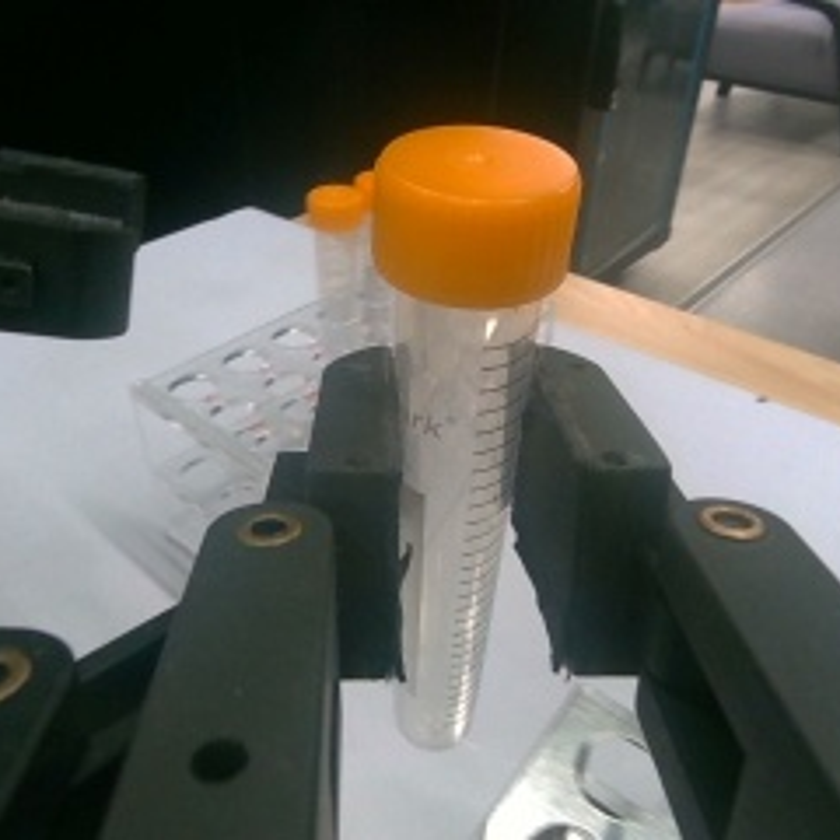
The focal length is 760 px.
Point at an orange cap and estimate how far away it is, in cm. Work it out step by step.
Position in the image: (477, 183)
Edges: (376, 217), (575, 217)
Span in pixels = 575 - 376 = 199 px
Actual span ≈ 1.7 cm
Depth = focal length * actual span / span in pixels = 760 * 1.7 / 199 = 6.5 cm
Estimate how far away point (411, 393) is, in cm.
7.8
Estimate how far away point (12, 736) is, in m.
0.052
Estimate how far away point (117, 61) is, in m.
0.989
